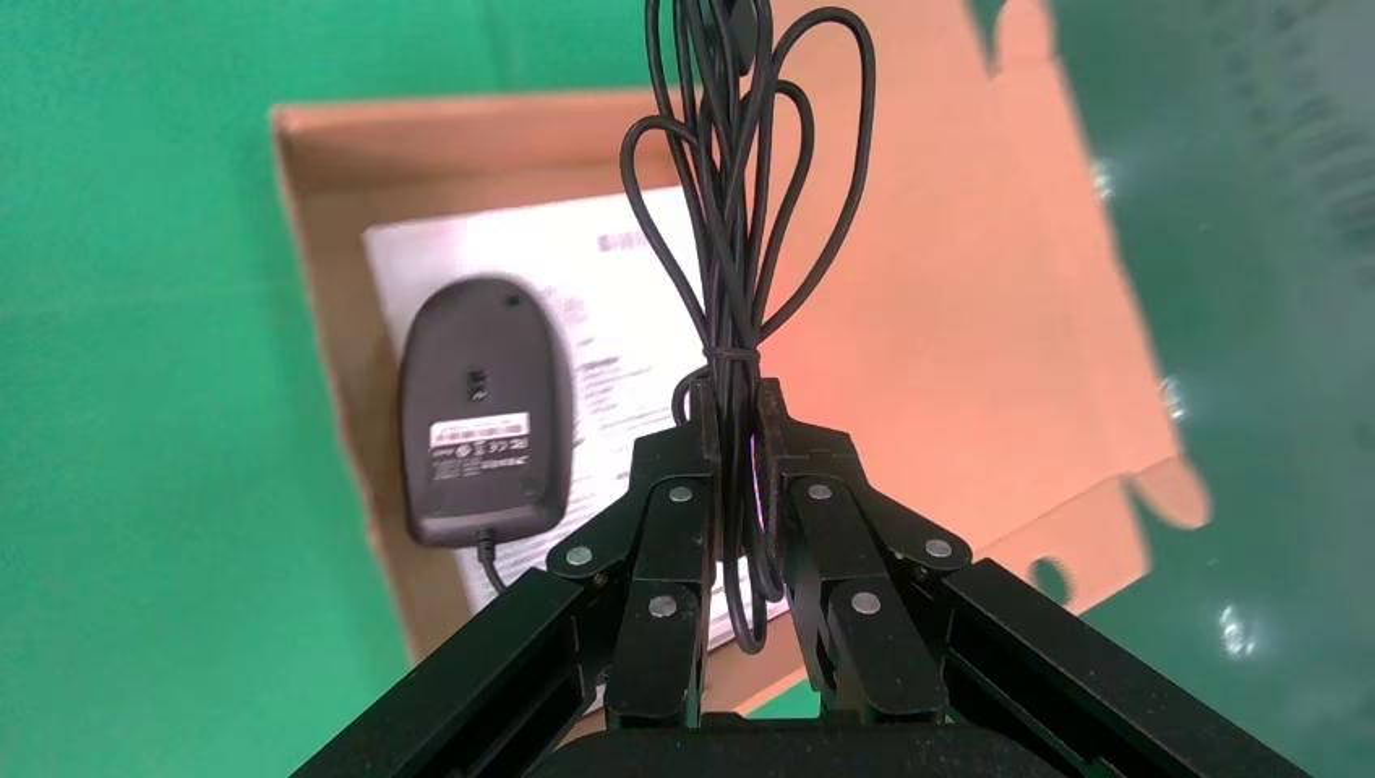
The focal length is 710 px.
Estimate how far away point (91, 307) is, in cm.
23.4
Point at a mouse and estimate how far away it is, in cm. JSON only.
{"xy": [484, 407], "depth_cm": 25.3}
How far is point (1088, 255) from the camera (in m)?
0.39
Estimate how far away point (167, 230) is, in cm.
24.8
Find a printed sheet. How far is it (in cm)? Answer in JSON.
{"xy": [633, 307], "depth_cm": 32.1}
